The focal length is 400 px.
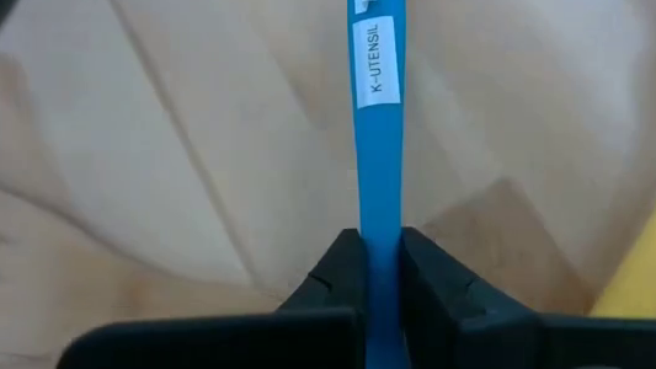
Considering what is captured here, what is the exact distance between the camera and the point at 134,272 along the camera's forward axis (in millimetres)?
133

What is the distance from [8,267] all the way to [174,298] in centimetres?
5.9

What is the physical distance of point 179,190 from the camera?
14.2 cm

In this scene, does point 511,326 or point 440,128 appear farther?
point 440,128

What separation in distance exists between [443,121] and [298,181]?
0.180ft

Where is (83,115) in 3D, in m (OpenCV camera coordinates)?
(-0.091, -0.026, 0.153)

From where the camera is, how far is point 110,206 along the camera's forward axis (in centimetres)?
14.4

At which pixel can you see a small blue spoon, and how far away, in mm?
(372, 126), 100 mm

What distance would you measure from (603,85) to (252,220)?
131 mm

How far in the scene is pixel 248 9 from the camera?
155mm

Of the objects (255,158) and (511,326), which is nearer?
(511,326)

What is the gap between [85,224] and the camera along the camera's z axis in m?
0.143

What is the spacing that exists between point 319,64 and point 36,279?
4.74 inches

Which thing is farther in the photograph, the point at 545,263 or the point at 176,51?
the point at 176,51

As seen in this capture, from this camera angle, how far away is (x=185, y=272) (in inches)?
5.35

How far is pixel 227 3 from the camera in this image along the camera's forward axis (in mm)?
157

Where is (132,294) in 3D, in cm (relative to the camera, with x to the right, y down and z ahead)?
(-6.2, 3.5, 13.1)

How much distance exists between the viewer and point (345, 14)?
0.150 m
